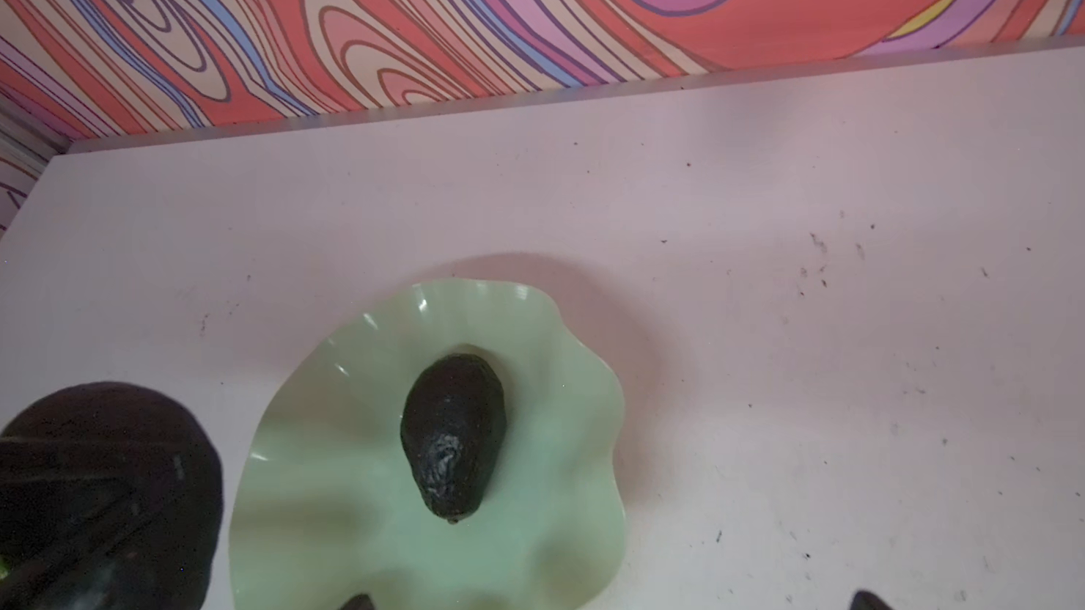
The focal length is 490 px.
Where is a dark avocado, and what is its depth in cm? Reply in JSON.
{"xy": [453, 416], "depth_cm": 28.3}
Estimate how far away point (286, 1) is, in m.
0.430
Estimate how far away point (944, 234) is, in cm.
33.1
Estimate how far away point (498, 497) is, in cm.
31.0
